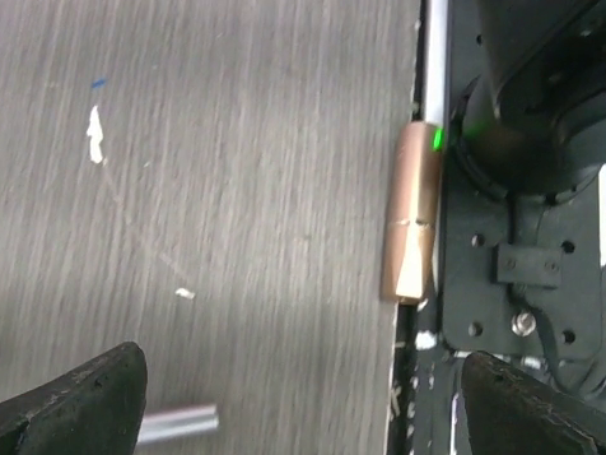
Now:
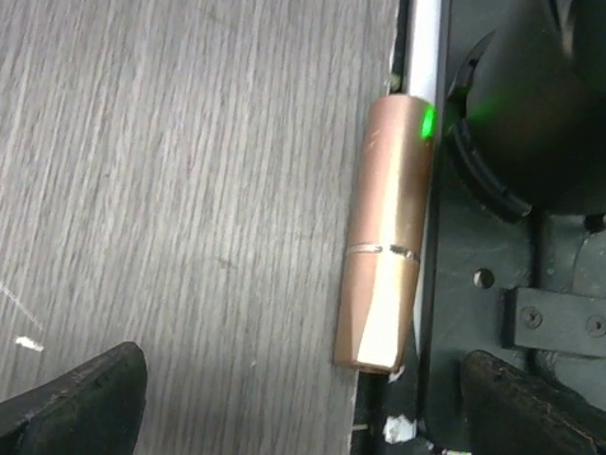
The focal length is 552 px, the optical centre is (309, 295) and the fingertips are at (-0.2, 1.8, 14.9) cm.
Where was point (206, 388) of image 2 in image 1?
[299, 318]
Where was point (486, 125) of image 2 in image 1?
[475, 139]
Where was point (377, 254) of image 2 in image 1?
[407, 226]
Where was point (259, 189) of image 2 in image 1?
[326, 187]
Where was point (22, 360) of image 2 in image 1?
[181, 303]
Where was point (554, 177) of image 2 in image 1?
[521, 171]
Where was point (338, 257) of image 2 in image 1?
[381, 229]
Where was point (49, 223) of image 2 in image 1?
[191, 216]
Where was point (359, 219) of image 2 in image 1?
[394, 204]
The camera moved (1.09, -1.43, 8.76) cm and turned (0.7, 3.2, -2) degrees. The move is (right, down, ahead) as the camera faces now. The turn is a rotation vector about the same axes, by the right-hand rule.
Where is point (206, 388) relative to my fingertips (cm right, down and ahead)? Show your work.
Match in image 1: (299, 318)
Lens distortion: small
Without the rotation = (299, 318) rotated by (-0.7, -3.2, 2) degrees = (267, 324)
Disparity in y = 324 - 388 = -64 px
Pixels from centre = 324 - 295 = 29 px
Depth = (focal length × move down - pixels from centre × move ahead) / disparity = (552 × (-1.43) - 29 × 8.76) / (-64) = (-789.36 - 254.04) / (-64) = -1043.4 / (-64) = 16.3 cm
Right of the camera = (x - centre x) × depth / focal length = (206 - 309) × 16.3 / 552 = -3.0 cm
Down from the camera = (y - centre y) × depth / focal length = (388 - 295) × 16.3 / 552 = 2.7 cm
From the fingertips = (right, down, depth) - fingertips = (-3.0, 2.7, 16.3) - (-0.2, 1.8, 14.9) = (-2.8, 0.9, 1.4) cm
If I closed now, would that point be between the fingertips? maybe
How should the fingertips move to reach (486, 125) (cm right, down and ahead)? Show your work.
Match in image 1: (475, 139)
Lens distortion: small
Without the rotation = (475, 139) rotated by (-0.7, -3.2, 2) degrees = (447, 154)
Disparity in x = 447 - 486 = -39 px
Pixels from centre = 447 - 309 = 138 px
Depth = (focal length × move right - pixels from centre × move ahead) / disparity = (552 × 1.09 - 138 × 8.76) / (-39) = (601.68 - 1208.88) / (-39) = -607.2 / (-39) = 15.6 cm
Right of the camera = (x - centre x) × depth / focal length = (486 - 309) × 15.6 / 552 = 5.0 cm
Down from the camera = (y - centre y) × depth / focal length = (125 - 295) × 15.6 / 552 = -4.8 cm
From the fingertips = (right, down, depth) - fingertips = (5.0, -4.8, 15.6) - (-0.2, 1.8, 14.9) = (5.2, -6.6, 0.7) cm
If I closed now, would that point be between the fingertips? no
